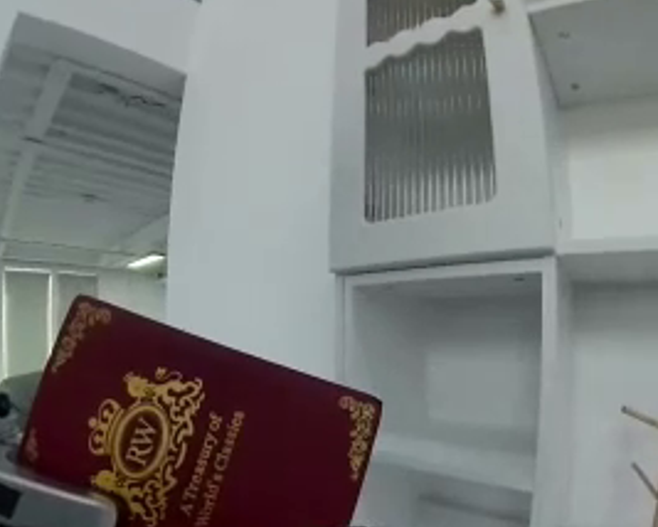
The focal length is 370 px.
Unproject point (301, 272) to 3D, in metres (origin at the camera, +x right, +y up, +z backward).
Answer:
(-0.066, -0.020, -0.922)

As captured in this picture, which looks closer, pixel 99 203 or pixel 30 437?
pixel 30 437

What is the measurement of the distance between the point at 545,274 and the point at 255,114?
105.6 centimetres

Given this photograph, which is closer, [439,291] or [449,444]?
[449,444]

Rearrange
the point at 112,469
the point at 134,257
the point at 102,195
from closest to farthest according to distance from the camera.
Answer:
1. the point at 112,469
2. the point at 102,195
3. the point at 134,257

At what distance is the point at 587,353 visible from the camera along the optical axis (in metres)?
0.483

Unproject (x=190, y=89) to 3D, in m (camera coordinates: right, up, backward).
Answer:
(-0.594, 0.762, -1.587)

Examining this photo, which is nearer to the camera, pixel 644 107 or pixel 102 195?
pixel 644 107

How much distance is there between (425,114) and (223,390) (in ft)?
1.351

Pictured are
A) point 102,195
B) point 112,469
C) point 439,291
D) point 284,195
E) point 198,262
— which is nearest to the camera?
point 112,469

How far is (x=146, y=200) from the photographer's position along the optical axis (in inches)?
147.28

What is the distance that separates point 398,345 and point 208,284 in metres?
0.835

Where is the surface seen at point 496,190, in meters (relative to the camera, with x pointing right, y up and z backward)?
(0.176, 0.083, -0.382)

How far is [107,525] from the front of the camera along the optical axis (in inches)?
6.39

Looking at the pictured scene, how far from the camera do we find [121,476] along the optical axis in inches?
7.25

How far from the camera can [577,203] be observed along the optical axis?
535mm

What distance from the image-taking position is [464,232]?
39.9 cm

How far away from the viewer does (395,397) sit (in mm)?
571

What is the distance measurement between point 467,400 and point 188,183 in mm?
1288

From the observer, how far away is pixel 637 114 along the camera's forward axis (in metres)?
0.488

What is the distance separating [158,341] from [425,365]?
1.775 ft

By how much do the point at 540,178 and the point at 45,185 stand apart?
13.150 feet

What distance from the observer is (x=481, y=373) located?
589 millimetres
